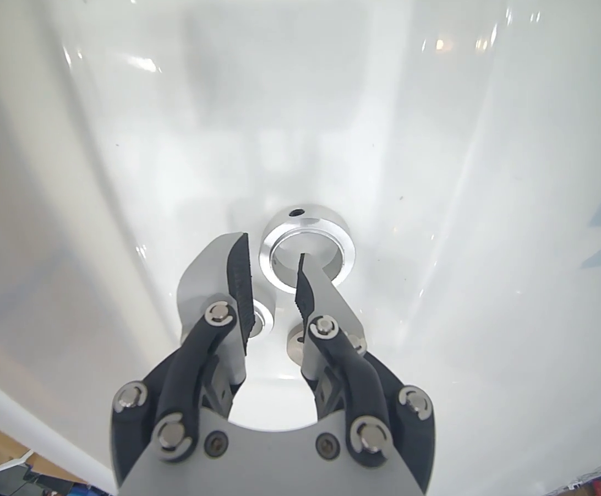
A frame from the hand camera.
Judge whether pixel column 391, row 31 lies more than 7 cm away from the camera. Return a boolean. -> True
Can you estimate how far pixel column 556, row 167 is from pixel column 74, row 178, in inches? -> 9.1 in.
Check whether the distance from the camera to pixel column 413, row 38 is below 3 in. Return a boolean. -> False
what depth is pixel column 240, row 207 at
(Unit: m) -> 0.135 m.
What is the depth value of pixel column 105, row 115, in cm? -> 10.7 cm.
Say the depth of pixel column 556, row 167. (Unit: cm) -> 12.3 cm.
